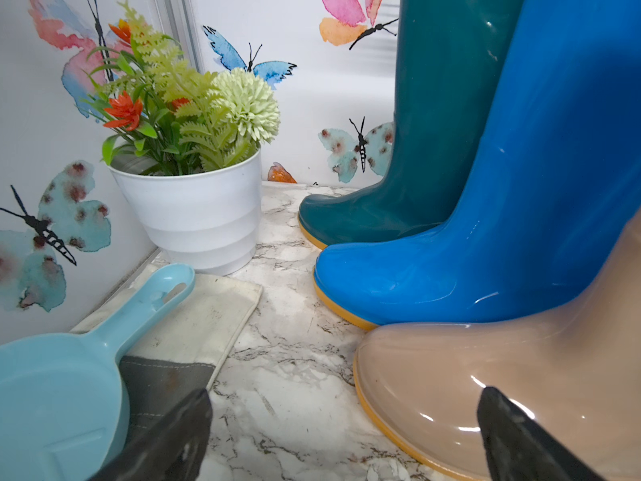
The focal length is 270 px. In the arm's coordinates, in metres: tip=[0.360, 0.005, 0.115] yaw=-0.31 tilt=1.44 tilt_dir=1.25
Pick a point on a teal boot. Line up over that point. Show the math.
Teal boot: at (455, 35)
Where the gripper would land: below the image
Error right in the image ≈ 0.078 m
Error up in the image ≈ 0.190 m
Image right, in the arm's axes = (cos(yaw), sin(yaw)) = (cos(-0.31), sin(-0.31)) = (0.952, -0.305)
Image up, in the arm's axes = (-sin(yaw), cos(yaw)) = (0.305, 0.952)
Move = error right * image right + error up * image up = 0.078 * (0.952, -0.305) + 0.190 * (0.305, 0.952) = (0.132, 0.157) m
New position = tip + move = (0.360, 0.005) + (0.132, 0.157) = (0.492, 0.162) m
Distance to move = sqrt(0.132^2 + 0.157^2) = 0.205 m
Already lined up (within 0.02 m)? 0.205 >= 0.02, so no
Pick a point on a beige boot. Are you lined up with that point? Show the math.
Beige boot: at (607, 364)
Where the gripper would land: below the image
Error right in the image ≈ 0.131 m
Error up in the image ≈ 0.026 m
Image right, in the arm's axes = (cos(yaw), sin(yaw)) = (cos(-0.31), sin(-0.31)) = (0.952, -0.305)
Image up, in the arm's axes = (-sin(yaw), cos(yaw)) = (0.305, 0.952)
Move = error right * image right + error up * image up = 0.131 * (0.952, -0.305) + 0.026 * (0.305, 0.952) = (0.133, -0.015) m
New position = tip + move = (0.360, 0.005) + (0.133, -0.015) = (0.493, -0.010) m
Distance to move = sqrt(0.133^2 + (-0.015)^2) = 0.134 m
Lined up (within 0.02 m)? 0.134 >= 0.02, so no
